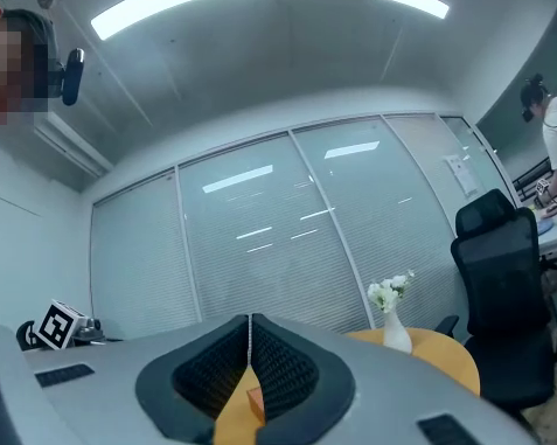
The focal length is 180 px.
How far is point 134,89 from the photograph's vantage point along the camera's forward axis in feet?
4.32

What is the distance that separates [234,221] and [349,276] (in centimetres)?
90.5

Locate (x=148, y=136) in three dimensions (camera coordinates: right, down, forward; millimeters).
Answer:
(-1387, -980, 1510)

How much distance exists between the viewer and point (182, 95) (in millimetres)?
1709

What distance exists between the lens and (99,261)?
107.9cm

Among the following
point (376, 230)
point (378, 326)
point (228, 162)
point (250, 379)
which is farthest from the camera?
point (228, 162)

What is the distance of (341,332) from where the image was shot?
3.421 ft

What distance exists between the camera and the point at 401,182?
141.8 cm

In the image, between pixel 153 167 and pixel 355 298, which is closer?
pixel 355 298

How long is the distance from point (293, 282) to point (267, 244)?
1.012 feet

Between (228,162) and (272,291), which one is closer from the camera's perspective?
(272,291)

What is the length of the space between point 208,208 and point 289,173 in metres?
0.70

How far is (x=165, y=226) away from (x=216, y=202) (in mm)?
466

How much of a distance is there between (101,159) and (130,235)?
966 mm

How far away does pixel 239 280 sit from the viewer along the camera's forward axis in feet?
3.71

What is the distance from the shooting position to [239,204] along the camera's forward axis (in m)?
1.31

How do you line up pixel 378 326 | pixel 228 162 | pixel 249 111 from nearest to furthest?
pixel 378 326 < pixel 228 162 < pixel 249 111

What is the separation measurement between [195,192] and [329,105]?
1.64m

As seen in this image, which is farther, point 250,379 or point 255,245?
point 255,245

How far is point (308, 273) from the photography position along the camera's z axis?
1163mm

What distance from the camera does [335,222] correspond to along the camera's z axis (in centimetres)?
127.4

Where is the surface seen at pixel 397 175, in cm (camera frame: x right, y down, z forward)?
(106.7, -41.4, 144.0)

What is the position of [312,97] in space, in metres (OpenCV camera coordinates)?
(0.411, -1.377, 1.744)
